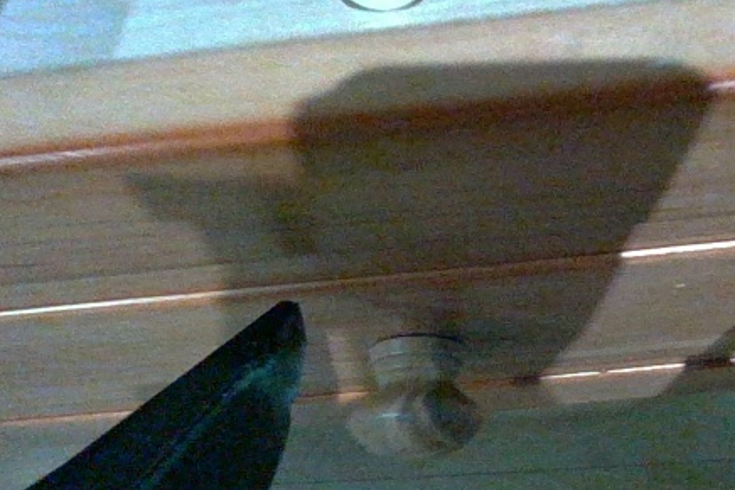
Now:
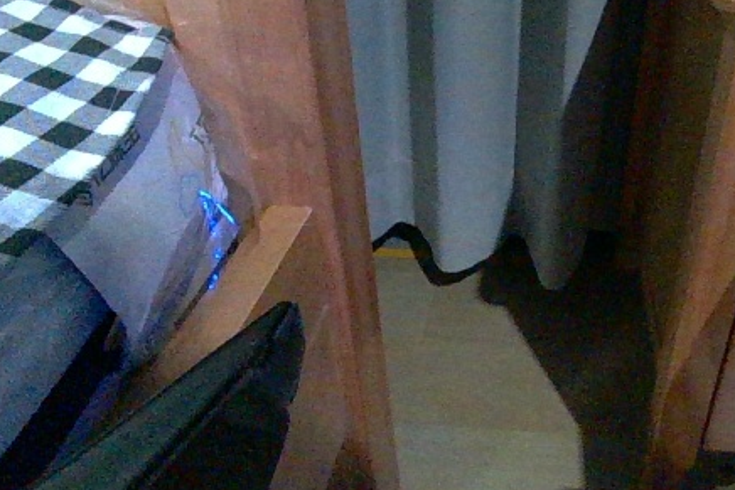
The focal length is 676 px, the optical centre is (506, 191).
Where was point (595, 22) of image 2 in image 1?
out of view
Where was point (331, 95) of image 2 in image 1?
out of view
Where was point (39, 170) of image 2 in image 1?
out of view
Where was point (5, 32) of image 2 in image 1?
out of view
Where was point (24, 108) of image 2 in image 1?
out of view
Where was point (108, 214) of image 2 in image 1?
out of view
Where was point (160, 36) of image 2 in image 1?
out of view
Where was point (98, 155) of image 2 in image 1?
out of view
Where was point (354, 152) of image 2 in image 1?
out of view
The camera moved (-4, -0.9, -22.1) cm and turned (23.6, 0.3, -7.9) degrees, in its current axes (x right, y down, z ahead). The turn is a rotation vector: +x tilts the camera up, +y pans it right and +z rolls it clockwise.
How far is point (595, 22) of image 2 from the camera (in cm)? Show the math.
Same point in image 1: out of view, so can't triangulate
Estimated depth ≈ 68.9 cm
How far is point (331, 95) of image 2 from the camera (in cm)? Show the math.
Same point in image 1: out of view, so can't triangulate
Estimated depth ≈ 31.4 cm
